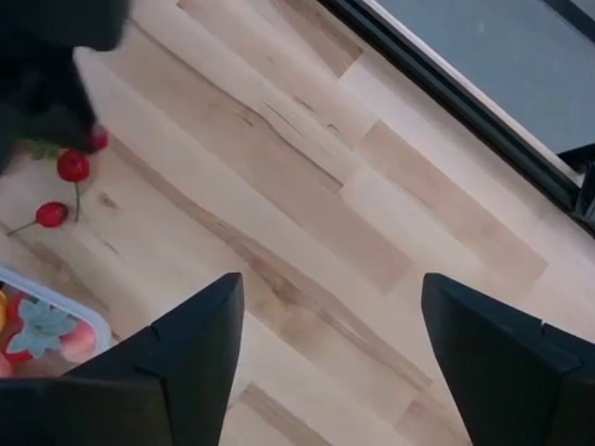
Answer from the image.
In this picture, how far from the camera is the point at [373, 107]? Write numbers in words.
Thirty-nine centimetres
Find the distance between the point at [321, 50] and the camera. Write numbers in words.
Thirty-nine centimetres
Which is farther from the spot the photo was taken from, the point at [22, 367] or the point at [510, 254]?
The point at [510, 254]
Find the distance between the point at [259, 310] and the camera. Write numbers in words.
Thirty-six centimetres
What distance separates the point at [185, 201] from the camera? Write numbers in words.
Thirty-seven centimetres
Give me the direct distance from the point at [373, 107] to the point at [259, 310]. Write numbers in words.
Twenty-two centimetres
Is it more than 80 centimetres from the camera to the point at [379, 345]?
No
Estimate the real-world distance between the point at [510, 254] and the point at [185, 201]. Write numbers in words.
Thirty-two centimetres
